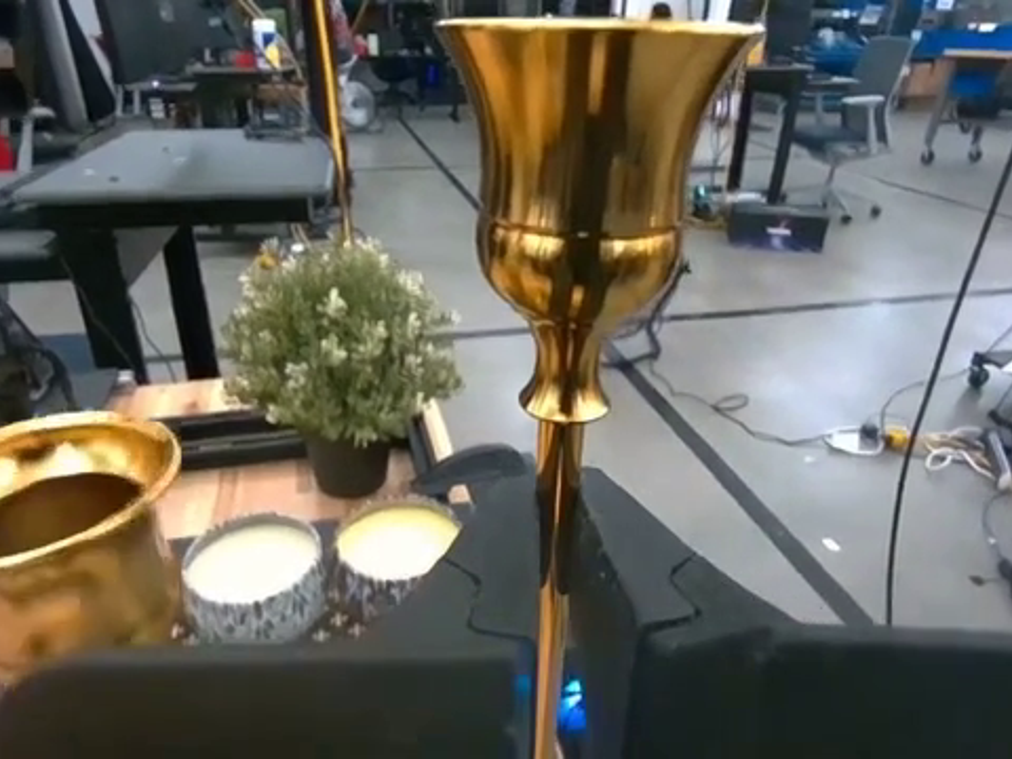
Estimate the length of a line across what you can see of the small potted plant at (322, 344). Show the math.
Real span ~ 17.0 cm
Edge pixels: (244, 281), (413, 417)
Apparent span = sqrt((413 - 244)**2 + (417 - 281)**2) = 217 px
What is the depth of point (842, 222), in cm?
443.9
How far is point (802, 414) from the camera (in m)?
2.376
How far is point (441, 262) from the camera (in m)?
3.799
